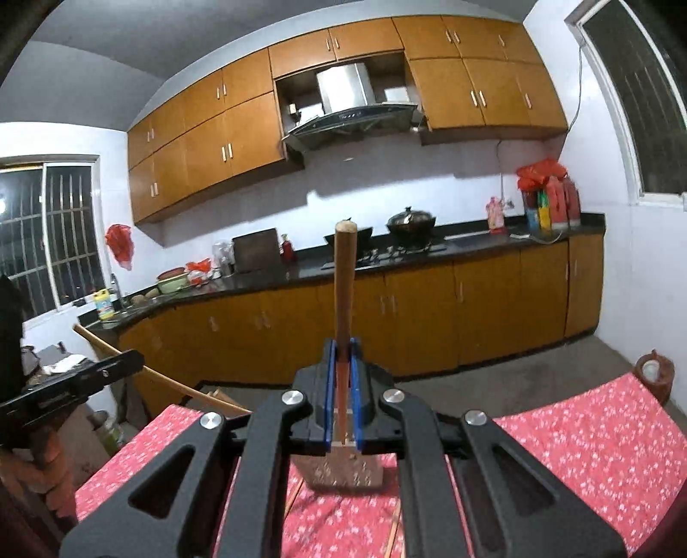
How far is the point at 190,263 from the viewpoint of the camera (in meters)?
2.14

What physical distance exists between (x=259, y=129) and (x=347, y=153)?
671 mm

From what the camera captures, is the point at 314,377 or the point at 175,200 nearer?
the point at 314,377

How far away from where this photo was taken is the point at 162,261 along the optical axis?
226.4cm

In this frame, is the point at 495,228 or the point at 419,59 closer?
the point at 419,59

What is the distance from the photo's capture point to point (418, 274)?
1.38 metres

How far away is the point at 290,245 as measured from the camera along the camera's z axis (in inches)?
78.38

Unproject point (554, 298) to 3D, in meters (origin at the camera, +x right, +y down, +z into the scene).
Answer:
(1.299, 0.118, 1.256)

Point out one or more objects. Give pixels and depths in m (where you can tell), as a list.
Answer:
- red jar (655, 371)
- wooden-handled spatula (345, 275): 0.090 m
- flat metal blade (344, 466): 0.304 m

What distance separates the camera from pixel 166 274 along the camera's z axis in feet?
6.56

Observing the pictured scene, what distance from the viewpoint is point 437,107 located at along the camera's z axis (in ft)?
4.30

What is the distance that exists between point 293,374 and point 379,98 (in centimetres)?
210.0

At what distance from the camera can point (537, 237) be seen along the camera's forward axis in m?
1.26

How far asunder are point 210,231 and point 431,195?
6.199ft

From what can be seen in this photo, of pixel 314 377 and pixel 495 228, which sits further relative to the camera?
pixel 495 228

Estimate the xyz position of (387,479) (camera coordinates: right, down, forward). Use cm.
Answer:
(7.2, 32.8, 33.8)

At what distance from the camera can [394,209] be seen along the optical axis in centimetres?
186.0

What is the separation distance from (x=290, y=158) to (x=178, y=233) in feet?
4.81
